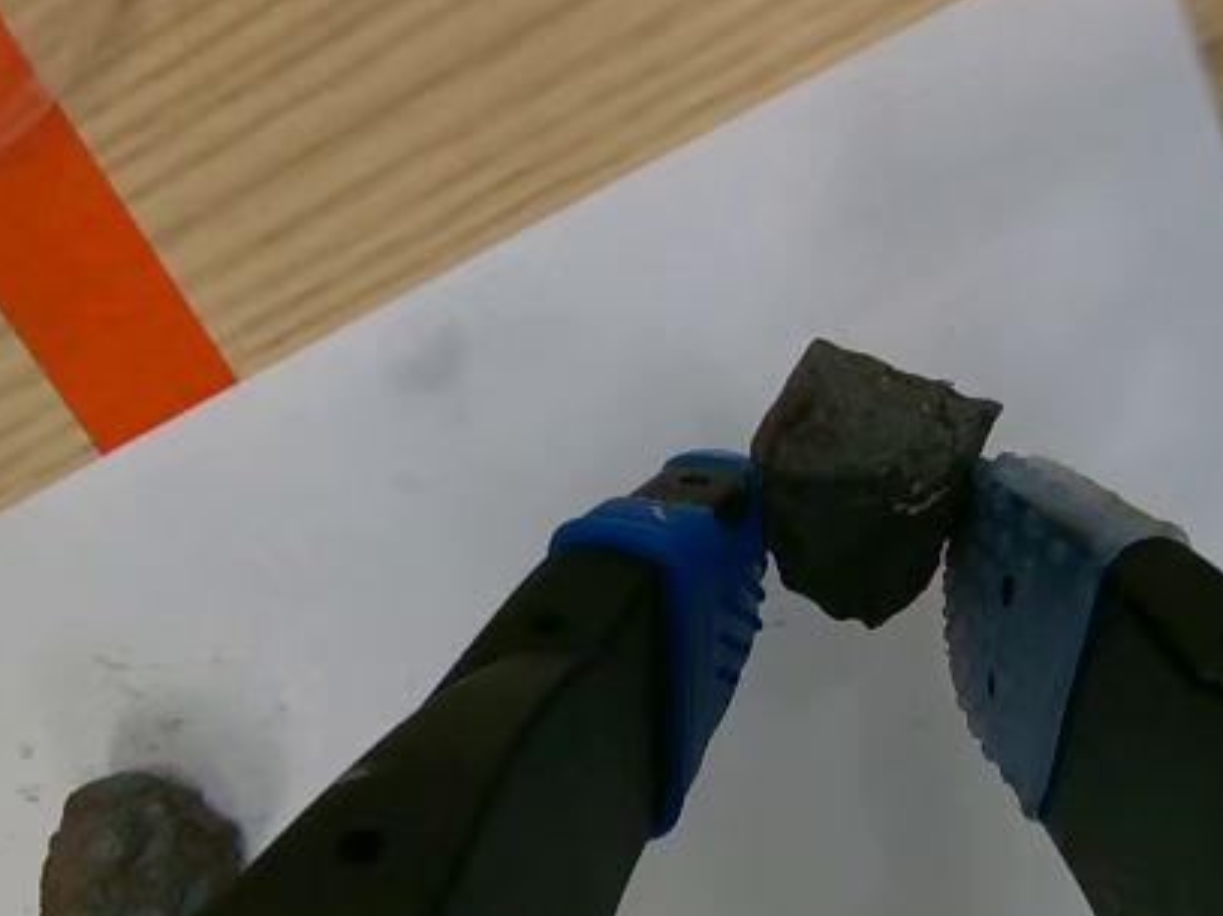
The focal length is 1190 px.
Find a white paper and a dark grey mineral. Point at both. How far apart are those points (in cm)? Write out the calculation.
White paper: at (507, 474), depth ≈ 14.3 cm
Dark grey mineral: at (866, 474), depth ≈ 13.1 cm
Offset across the image ≈ 4.2 cm
Depth offset = 14.3 - 13.1 = 1.2 cm
Total distance = √(offset across the image² + depth offset²) = √(4.2² + 1.2²) = 4.4 cm
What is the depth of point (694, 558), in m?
0.12
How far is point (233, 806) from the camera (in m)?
0.16
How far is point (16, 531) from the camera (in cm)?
14.4
